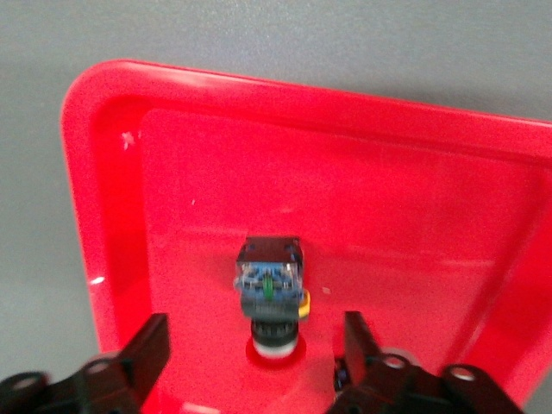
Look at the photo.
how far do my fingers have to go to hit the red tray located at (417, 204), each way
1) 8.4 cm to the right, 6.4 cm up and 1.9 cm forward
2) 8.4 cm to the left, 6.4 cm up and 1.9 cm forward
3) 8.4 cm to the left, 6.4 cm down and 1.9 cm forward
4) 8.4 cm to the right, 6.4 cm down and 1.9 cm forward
1
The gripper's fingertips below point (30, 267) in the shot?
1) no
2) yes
2
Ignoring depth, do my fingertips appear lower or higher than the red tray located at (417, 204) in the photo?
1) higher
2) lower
2
